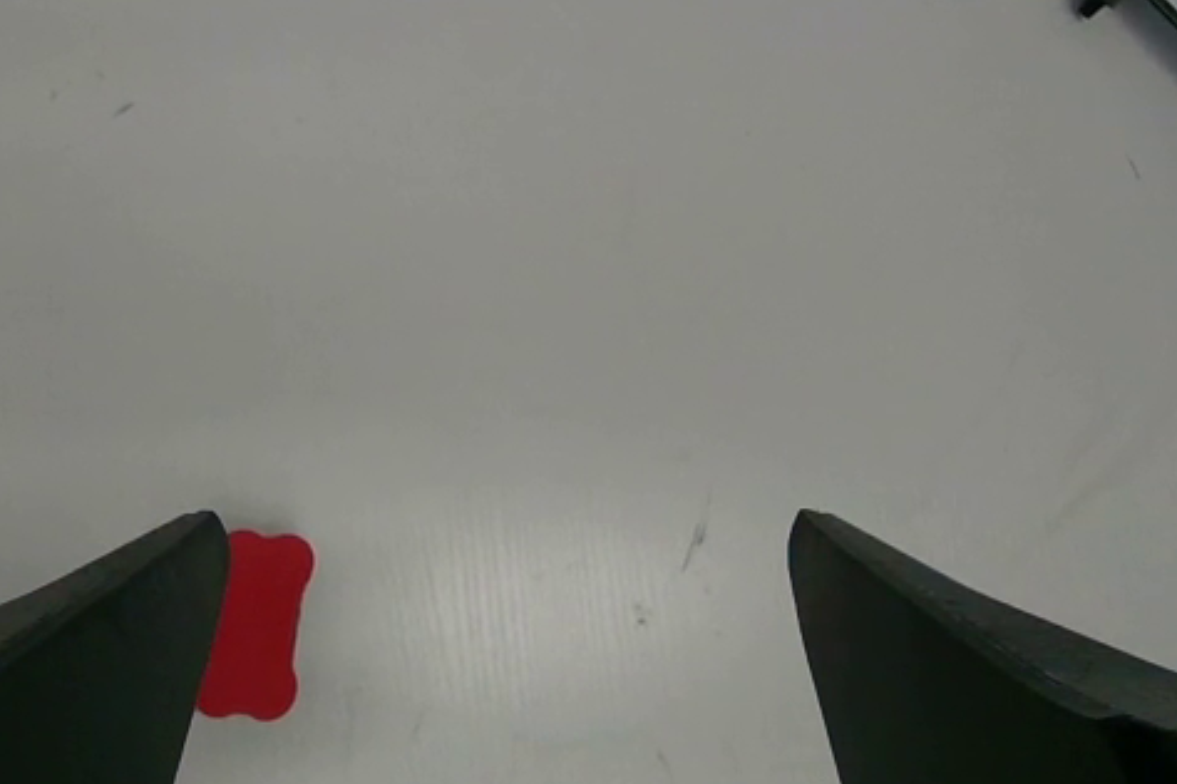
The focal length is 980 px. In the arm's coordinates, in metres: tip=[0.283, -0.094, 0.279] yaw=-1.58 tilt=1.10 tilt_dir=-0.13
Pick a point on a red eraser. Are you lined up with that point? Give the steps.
Red eraser: pixel (252, 678)
Where the gripper would land if lowered straight down: (360, 585)
Offset right in the picture ≈ -0.043 m
Offset up in the picture ≈ -0.036 m
Picture right, in the arm's axes = (cos(yaw), sin(yaw)) = (cos(-1.58), sin(-1.58)) = (-0.009, -1.000)
Picture up, in the arm's axes = (-sin(yaw), cos(yaw)) = (1.000, -0.009)
Move = offset right · picture right + offset up · picture up = -0.043 · (-0.009, -1.000) + (-0.036) · (1.000, -0.009) = (-0.036, 0.043) m
New position = tip + move = (0.283, -0.094) + (-0.036, 0.043) = (0.247, -0.051) m
Distance to move = √((-0.036)² + 0.043²) = 0.056 m
Lined up (within 0.02 m)? 0.056 ≥ 0.02, so no
